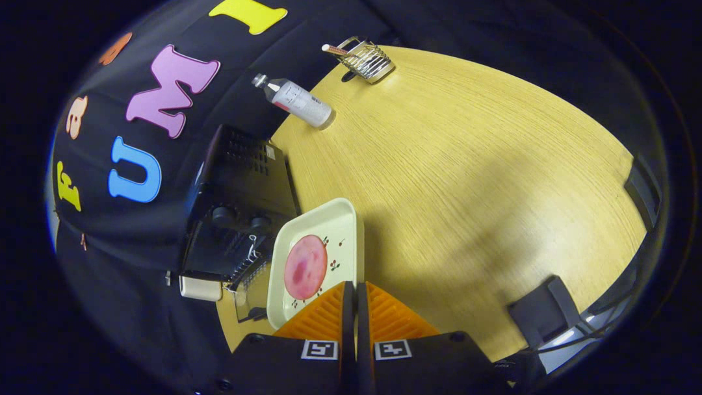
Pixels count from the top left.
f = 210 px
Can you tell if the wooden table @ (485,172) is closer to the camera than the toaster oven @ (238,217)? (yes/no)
Yes
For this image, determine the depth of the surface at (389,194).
Approx. 28 centimeters
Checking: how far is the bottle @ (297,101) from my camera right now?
Approx. 37 centimeters
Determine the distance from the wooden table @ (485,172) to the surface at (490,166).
Approx. 1 centimeter
